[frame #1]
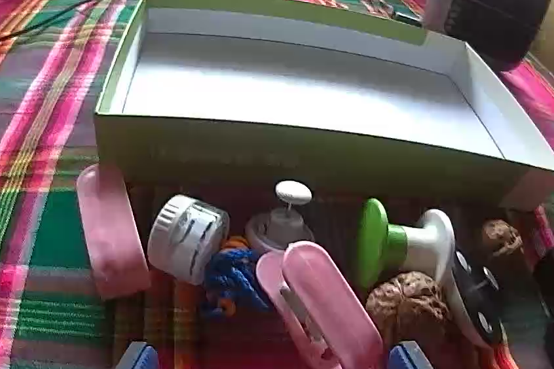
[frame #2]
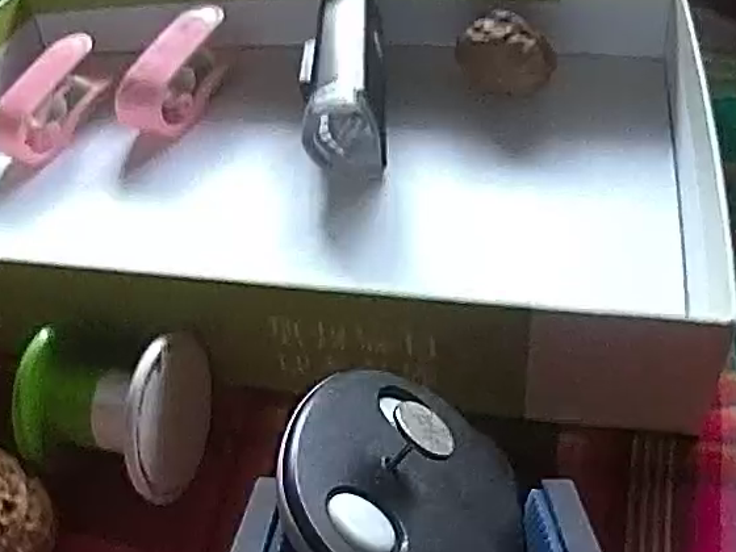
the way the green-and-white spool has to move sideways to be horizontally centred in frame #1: left.
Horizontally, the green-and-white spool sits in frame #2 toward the left.
